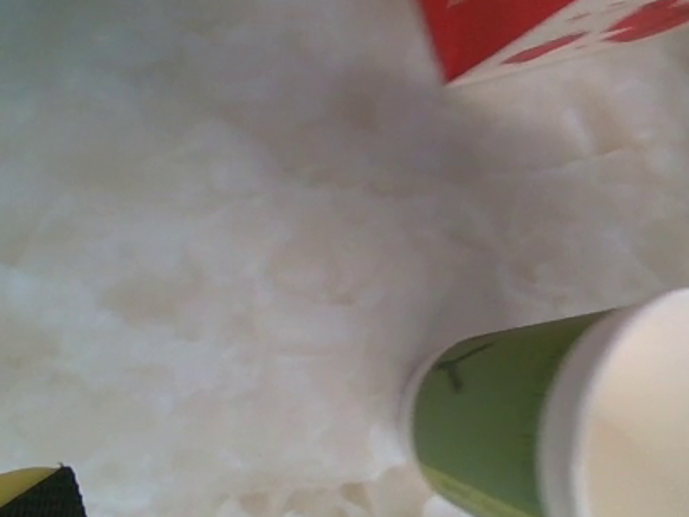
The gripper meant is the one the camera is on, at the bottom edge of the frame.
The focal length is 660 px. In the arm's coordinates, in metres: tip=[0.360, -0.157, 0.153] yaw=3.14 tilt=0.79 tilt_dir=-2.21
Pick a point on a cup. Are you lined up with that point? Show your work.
Cup: at (575, 420)
Going straight down, the gripper lands at: (186, 428)
Error right in the picture ≈ 0.064 m
Error up in the picture ≈ 0.008 m
Picture right, in the arm's axes = (cos(yaw), sin(yaw)) = (cos(3.14), sin(3.14)) = (-1.000, 0.002)
Picture up, in the arm's axes = (-sin(yaw), cos(yaw)) = (-0.002, -1.000)
Move = error right × picture right + error up × picture up = 0.064 × (-1.000, 0.002) + 0.008 × (-0.002, -1.000) = (-0.064, -0.008) m
Target = tip + move = (0.360, -0.157) + (-0.064, -0.008) = (0.296, -0.165) m
Length of the move = √((-0.064)² + (-0.008)²) = 0.064 m
Lined up (within 0.02 m)? 0.064 ≥ 0.02, so no
